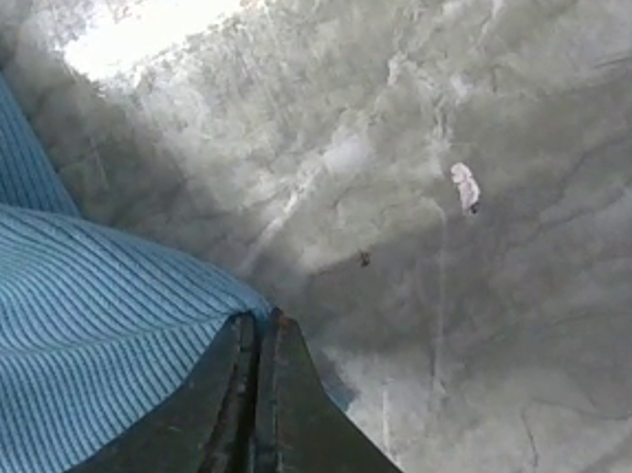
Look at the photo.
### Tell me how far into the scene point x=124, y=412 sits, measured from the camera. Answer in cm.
~16.6 centimeters

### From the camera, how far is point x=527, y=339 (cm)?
~14.6 centimeters

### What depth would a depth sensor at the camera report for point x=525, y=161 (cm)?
~13.6 centimeters

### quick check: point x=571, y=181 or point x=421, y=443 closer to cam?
point x=571, y=181

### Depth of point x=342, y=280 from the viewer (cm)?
~15.0 centimeters

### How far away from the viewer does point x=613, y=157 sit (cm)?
~13.3 centimeters

